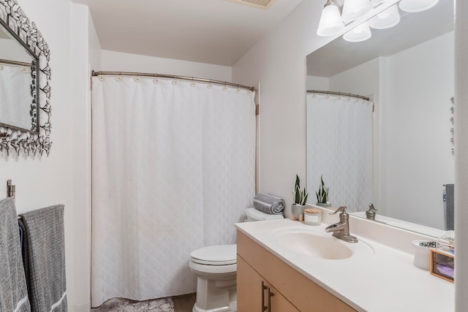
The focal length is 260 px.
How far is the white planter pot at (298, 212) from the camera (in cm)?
174.7
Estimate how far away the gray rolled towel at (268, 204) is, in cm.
204.3
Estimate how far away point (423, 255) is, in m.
0.97
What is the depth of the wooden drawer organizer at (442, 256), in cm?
90.0
